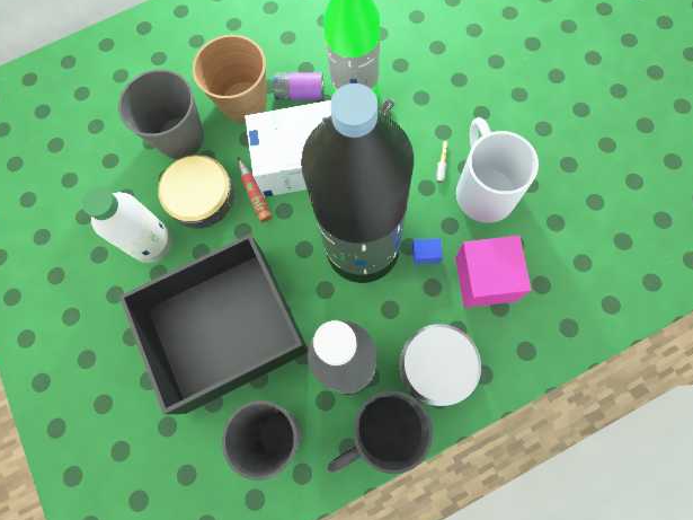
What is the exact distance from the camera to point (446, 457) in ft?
4.635

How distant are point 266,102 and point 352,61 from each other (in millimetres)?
155

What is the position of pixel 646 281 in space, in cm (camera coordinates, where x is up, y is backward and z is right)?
(-2.4, -61.2, 34.3)

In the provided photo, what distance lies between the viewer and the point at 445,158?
2.157ft

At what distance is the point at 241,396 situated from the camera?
599 millimetres

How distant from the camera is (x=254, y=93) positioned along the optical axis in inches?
24.74

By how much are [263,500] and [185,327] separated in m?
0.207

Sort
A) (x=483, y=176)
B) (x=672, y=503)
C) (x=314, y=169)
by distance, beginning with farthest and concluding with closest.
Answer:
(x=672, y=503) > (x=483, y=176) > (x=314, y=169)

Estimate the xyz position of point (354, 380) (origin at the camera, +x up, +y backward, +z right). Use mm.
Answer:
(-101, -450, 7)

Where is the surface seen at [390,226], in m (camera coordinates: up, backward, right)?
(0.029, -0.461, 0.038)

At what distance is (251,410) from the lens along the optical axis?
1.665 ft

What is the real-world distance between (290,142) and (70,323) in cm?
33.3

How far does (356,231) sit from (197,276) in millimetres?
245

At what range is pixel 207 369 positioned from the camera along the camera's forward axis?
60.6 centimetres

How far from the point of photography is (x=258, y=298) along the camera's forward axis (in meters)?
0.625

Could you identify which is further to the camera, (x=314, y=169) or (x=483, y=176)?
(x=483, y=176)

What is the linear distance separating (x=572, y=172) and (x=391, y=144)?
14.44 inches

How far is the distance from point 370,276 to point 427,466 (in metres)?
0.978

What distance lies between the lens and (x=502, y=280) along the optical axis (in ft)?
1.835

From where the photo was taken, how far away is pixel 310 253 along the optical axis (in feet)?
2.100

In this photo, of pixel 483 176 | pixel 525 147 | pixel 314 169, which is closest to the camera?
pixel 314 169

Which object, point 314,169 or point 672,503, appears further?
point 672,503
